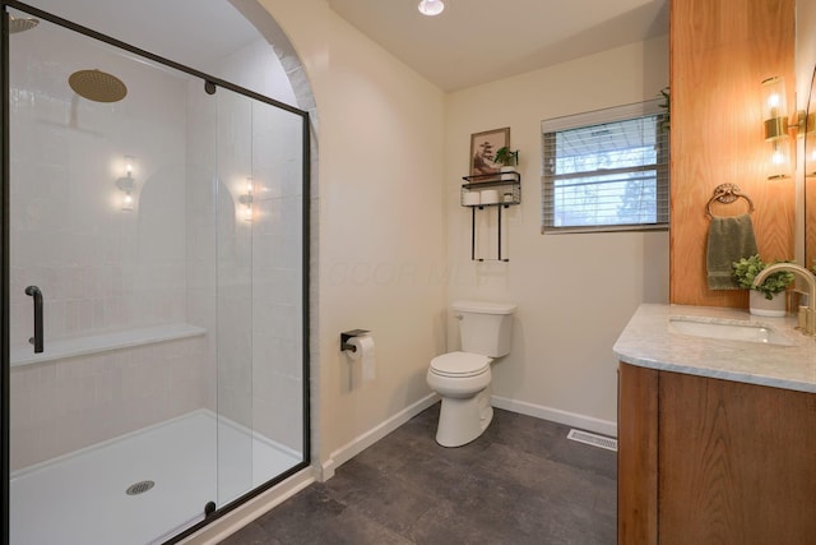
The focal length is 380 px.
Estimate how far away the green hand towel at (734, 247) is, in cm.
186.3
